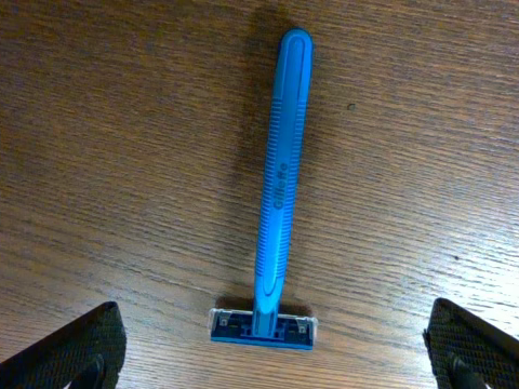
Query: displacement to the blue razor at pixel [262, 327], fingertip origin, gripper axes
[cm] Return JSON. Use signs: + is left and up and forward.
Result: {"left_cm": 0.5, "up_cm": -2.8, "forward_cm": 2.3}
